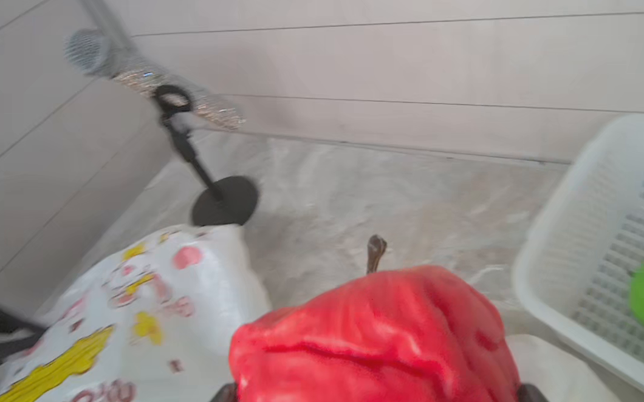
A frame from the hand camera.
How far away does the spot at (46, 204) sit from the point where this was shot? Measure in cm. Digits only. 77.5
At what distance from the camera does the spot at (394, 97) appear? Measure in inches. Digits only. 23.9
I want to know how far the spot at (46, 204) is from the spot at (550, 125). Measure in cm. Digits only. 82.1
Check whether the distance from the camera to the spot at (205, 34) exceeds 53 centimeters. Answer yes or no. Yes
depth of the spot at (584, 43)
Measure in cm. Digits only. 41.7
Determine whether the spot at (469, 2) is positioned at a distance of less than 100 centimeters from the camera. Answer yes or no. Yes
